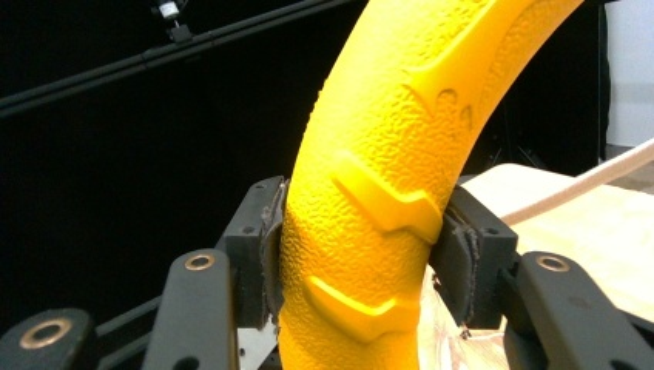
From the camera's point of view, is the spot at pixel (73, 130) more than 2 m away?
Nope
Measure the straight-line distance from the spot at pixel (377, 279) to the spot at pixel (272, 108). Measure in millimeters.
1080
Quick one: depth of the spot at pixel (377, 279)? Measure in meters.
0.077
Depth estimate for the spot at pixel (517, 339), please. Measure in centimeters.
6.9
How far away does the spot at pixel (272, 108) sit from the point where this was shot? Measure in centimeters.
110.5
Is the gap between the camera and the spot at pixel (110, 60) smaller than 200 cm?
Yep
